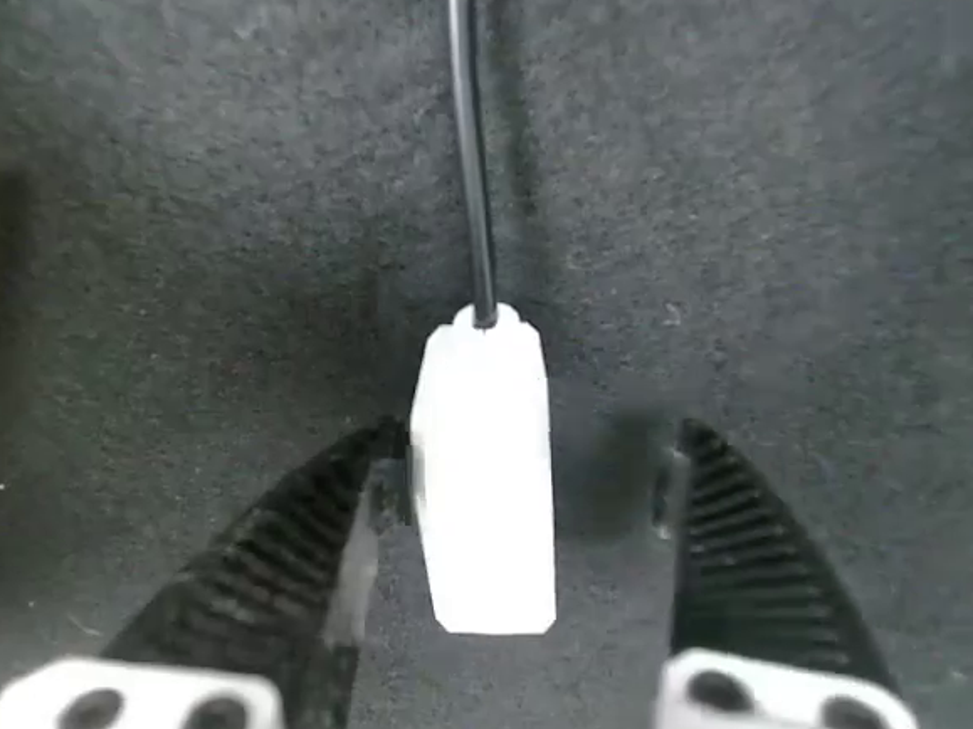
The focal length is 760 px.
Grasp planning: width of the white plug? Give it in centimetres. No need to be exact.
=> 2 cm
Distance of the white plug from the lens?
(A) 20 cm
(B) 33 cm
(C) 12 cm
=> (C)
